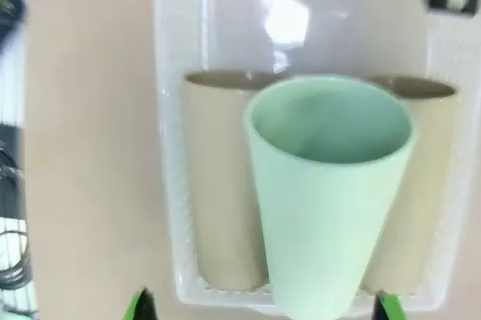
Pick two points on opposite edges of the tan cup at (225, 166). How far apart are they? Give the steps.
True span ≈ 16.8 cm
Endpoints: (217, 288), (233, 71)
Span in the image = √((233 − 217)² + (288 − 71)²) = 218 px
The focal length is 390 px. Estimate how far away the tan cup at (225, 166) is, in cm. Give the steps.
Distance from the camera = focal length × true span / span in the image = 390 × 16.8 / 218 = 30.1 cm
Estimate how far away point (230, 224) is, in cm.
27.6
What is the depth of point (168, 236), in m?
0.367
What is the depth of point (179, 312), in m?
0.379
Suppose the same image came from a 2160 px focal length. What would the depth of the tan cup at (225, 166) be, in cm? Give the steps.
Distance from the camera = focal length × true span / span in the image = 2160 × 16.8 / 218 = 166.5 cm
